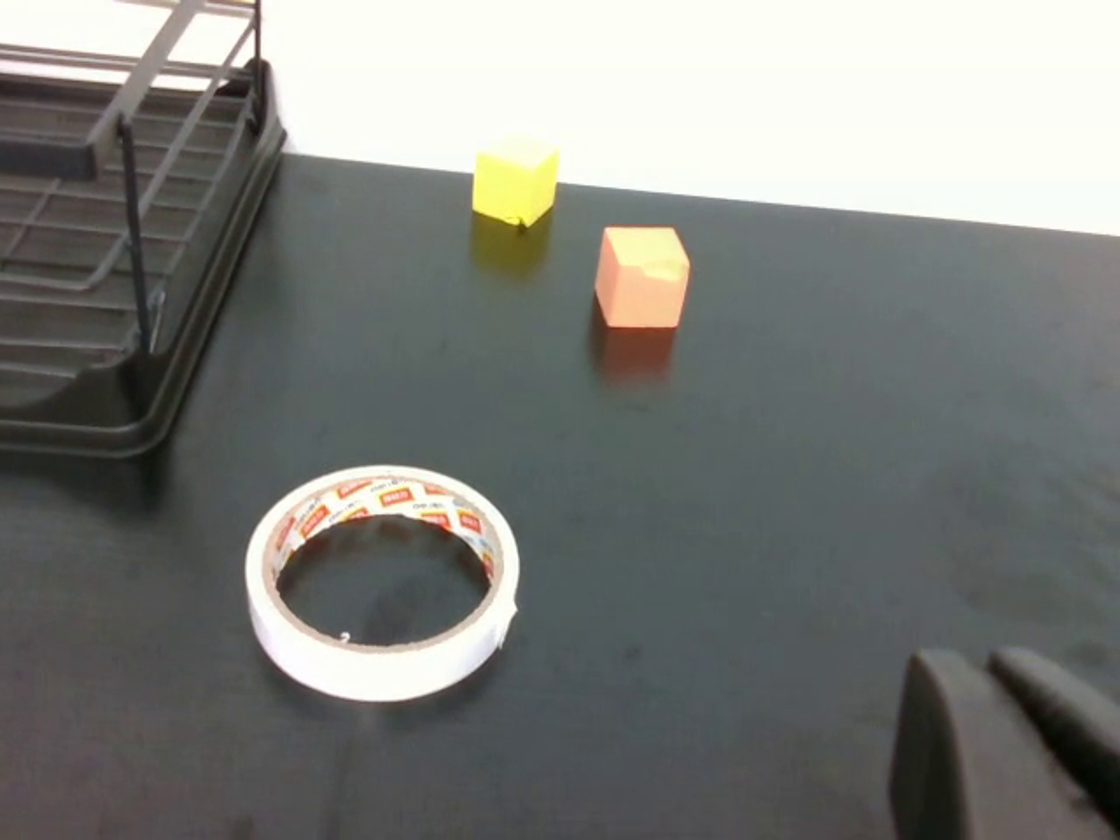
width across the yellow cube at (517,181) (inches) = 1.8
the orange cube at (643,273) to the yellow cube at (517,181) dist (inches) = 4.4
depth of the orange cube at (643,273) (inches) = 20.8
